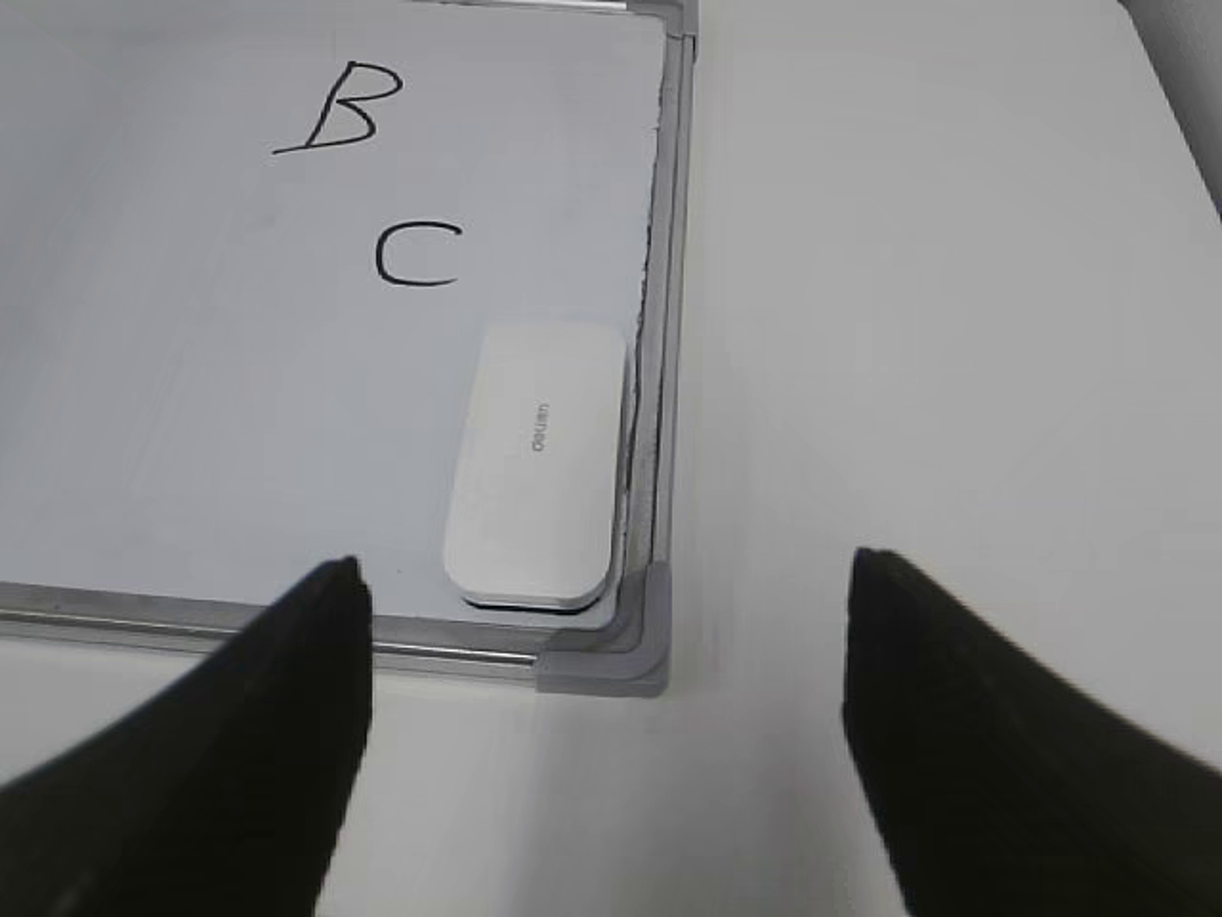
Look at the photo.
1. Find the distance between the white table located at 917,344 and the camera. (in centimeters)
About 43.6 centimeters.
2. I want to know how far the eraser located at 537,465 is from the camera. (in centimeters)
About 36.1 centimeters.
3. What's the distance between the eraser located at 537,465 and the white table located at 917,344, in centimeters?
About 19.4 centimeters.
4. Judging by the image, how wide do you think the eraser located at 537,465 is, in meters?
About 0.063 meters.
